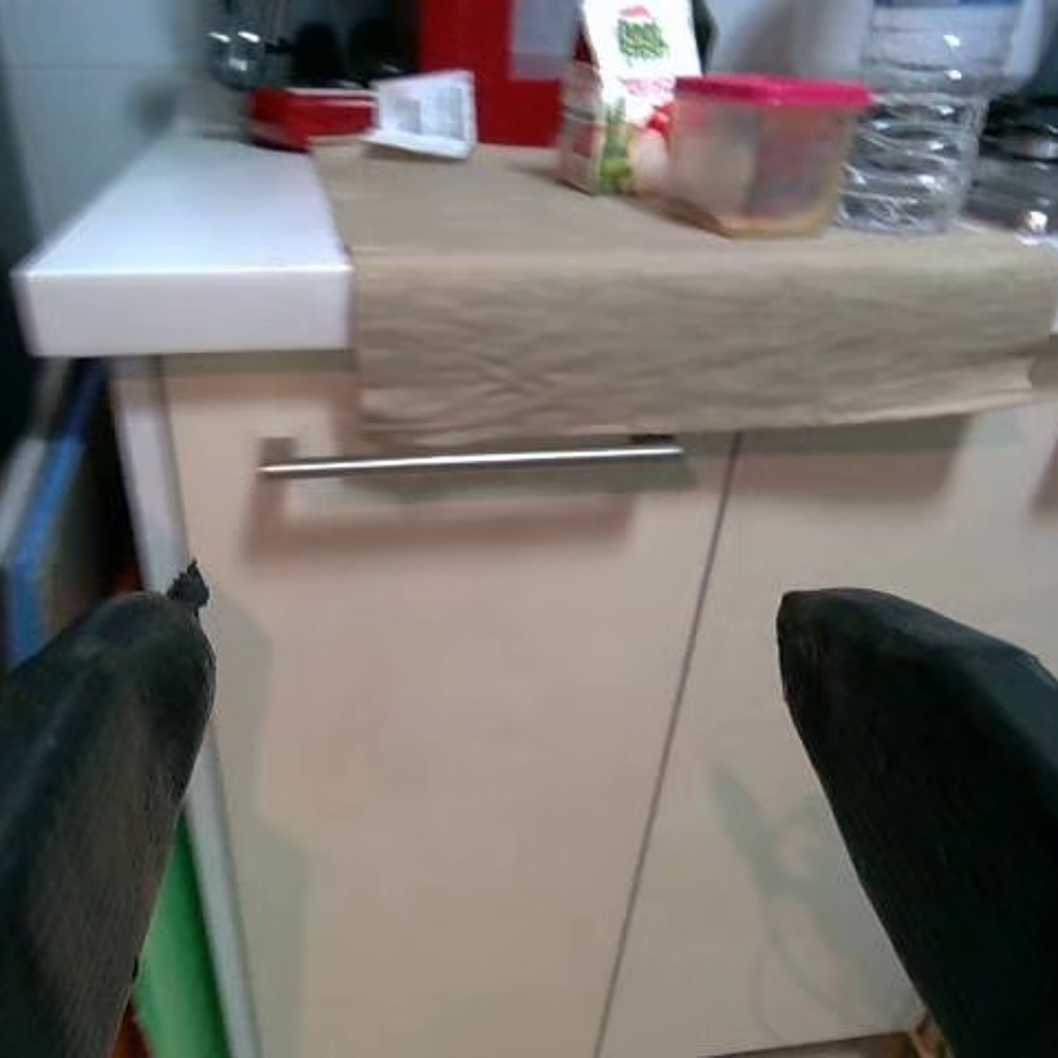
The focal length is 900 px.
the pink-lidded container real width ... 3.4 in
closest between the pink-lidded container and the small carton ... The pink-lidded container
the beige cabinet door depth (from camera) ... 21.0 in
